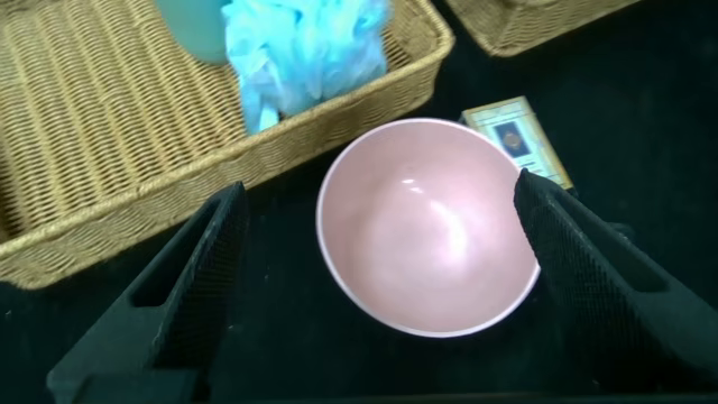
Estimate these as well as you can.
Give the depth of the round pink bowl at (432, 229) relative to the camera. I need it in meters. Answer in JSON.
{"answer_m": 0.296}

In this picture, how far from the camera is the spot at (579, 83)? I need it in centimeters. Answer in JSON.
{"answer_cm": 36.4}

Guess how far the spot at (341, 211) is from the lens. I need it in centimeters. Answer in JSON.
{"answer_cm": 27.2}

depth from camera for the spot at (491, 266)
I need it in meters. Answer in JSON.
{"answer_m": 0.261}

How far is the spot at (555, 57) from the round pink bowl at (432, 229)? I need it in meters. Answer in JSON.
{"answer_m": 0.240}

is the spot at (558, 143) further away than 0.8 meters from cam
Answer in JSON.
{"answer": false}

